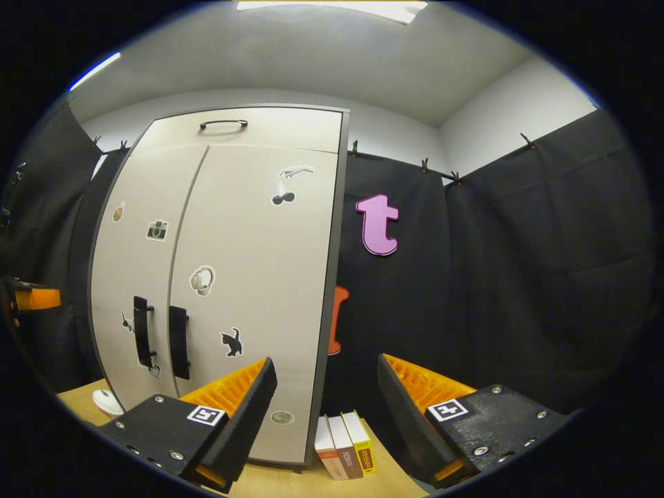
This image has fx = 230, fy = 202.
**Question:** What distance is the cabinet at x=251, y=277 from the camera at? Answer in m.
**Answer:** 0.314

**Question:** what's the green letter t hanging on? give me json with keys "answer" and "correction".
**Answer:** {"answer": "a black curtain", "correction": "the letter t is pink, not green"}

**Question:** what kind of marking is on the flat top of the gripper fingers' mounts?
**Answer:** there's a black and white square marker, like a fiducial tag, on each one.

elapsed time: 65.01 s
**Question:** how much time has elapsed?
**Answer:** 65.01 seconds

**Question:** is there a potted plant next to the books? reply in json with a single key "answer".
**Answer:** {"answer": "no"}

